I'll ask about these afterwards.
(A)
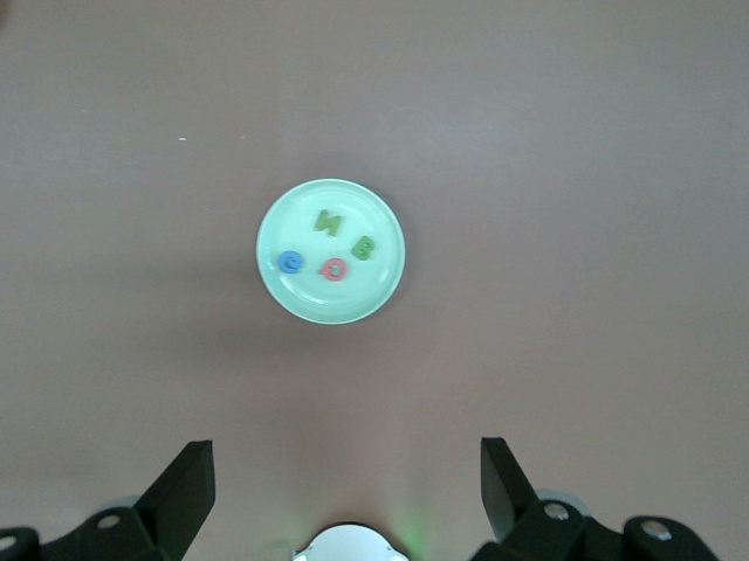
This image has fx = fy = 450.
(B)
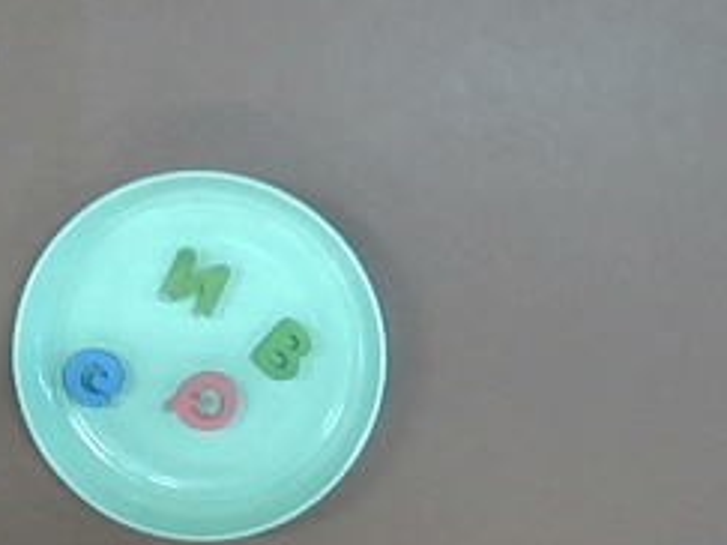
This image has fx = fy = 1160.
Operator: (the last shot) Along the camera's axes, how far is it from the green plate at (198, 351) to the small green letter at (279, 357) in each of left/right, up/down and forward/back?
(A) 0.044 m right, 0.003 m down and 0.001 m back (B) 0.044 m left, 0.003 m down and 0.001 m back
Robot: (A) 0.044 m right, 0.003 m down and 0.001 m back
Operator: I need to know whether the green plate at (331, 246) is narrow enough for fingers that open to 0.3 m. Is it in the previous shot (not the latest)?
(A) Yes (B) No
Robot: (A) Yes
